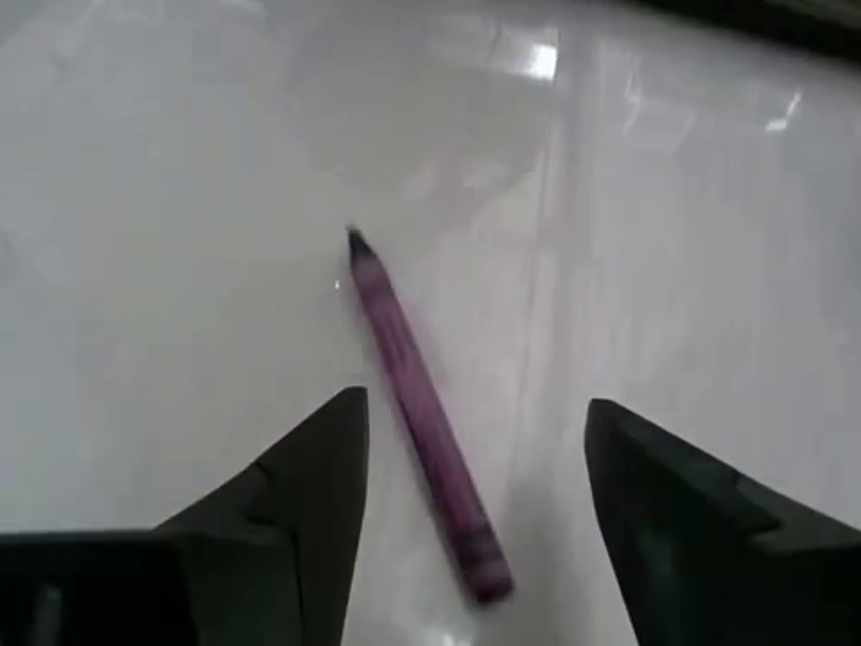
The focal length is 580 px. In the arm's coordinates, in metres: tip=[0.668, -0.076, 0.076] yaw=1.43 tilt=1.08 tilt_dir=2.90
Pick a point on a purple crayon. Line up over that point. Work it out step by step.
Purple crayon: at (474, 541)
Going straight down, the gripper lands at: (453, 472)
Error right in the image ≈ 0.004 m
Error up in the image ≈ -0.014 m
Image right, in the arm's axes = (cos(yaw), sin(yaw)) = (cos(1.43), sin(1.43)) = (0.140, 0.990)
Image up, in the arm's axes = (-sin(yaw), cos(yaw)) = (-0.990, 0.140)
Move = error right × image right + error up × image up = 0.004 × (0.140, 0.990) + (-0.014) × (-0.990, 0.140) = (0.014, 0.002) m
New position = tip + move = (0.668, -0.076) + (0.014, 0.002) = (0.682, -0.074) m
Length of the move = √(0.014² + 0.002²) = 0.014 m
Lined up before the move (within 0.02 m)? 0.014 < 0.02, so yes
